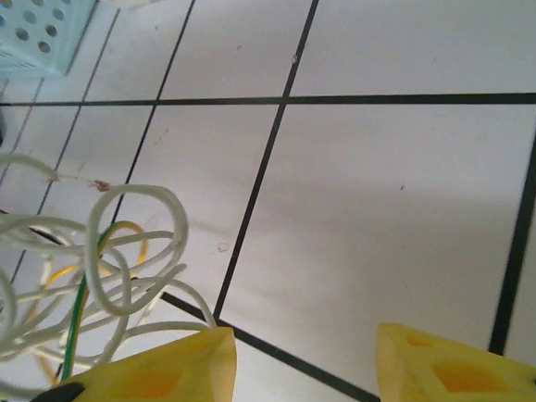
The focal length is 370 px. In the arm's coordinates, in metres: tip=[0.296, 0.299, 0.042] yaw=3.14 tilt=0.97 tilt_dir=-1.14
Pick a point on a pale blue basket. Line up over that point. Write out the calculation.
Pale blue basket: pixel (43, 17)
Where the gripper would land: (354, 347)
Gap right in the picture ≈ -0.223 m
Gap up in the picture ≈ 0.249 m
Picture right, in the arm's axes = (cos(yaw), sin(yaw)) = (cos(3.14), sin(3.14)) = (-1.000, 0.002)
Picture up, in the arm's axes = (-sin(yaw), cos(yaw)) = (-0.002, -1.000)
Move = gap right × picture right + gap up × picture up = -0.223 × (-1.000, 0.002) + 0.249 × (-0.002, -1.000) = (0.223, -0.249) m
New position = tip + move = (0.296, 0.299) + (0.223, -0.249) = (0.519, 0.050) m
Length of the move = √(0.223² + (-0.249)²) = 0.334 m
Lined up before moving (within 0.02 m)? 0.334 ≥ 0.02, so no
